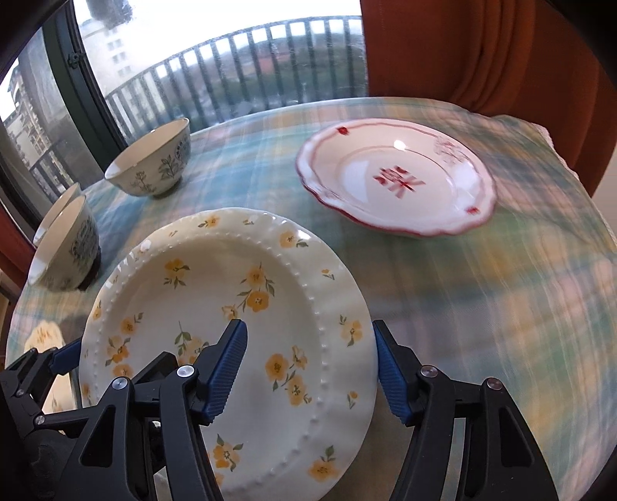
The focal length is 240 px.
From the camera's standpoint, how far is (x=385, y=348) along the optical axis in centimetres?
9.0

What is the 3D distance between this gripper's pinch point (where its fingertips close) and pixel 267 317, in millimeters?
24

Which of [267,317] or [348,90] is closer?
[267,317]

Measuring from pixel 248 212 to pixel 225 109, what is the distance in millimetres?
1978

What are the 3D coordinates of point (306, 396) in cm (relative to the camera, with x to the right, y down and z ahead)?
(0.0, 6.0, 9.6)

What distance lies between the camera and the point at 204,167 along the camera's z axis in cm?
27.2

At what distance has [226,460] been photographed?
87 mm

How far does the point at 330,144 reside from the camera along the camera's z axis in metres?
0.211

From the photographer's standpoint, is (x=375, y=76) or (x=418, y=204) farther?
(x=375, y=76)

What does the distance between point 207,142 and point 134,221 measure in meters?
0.164

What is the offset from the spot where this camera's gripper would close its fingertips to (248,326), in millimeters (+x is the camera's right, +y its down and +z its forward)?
(-36, 1, 8)

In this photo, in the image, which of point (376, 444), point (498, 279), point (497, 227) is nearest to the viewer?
point (376, 444)

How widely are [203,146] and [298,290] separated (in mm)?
306

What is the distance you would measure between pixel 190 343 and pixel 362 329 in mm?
109

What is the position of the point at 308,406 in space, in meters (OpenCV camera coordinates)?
(0.001, 0.063, 0.091)

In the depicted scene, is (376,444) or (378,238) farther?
(378,238)

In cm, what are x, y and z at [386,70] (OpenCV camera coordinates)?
(13.7, -32.8, 28.7)

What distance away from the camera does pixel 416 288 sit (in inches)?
5.69

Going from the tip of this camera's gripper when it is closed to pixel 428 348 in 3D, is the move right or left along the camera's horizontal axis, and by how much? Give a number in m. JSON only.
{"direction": "right", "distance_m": 0.071}

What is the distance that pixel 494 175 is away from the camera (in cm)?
19.8

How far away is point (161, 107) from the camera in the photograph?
143.8cm

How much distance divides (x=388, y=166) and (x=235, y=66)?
1.823 m

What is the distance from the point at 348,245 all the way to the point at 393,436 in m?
0.131

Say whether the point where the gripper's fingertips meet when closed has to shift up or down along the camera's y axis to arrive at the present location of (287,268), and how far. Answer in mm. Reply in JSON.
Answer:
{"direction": "up", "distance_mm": 34}

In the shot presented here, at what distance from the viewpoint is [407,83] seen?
29.4 centimetres

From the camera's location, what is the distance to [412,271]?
0.152 m

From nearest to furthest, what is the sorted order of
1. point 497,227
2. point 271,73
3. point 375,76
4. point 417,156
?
1. point 497,227
2. point 417,156
3. point 375,76
4. point 271,73
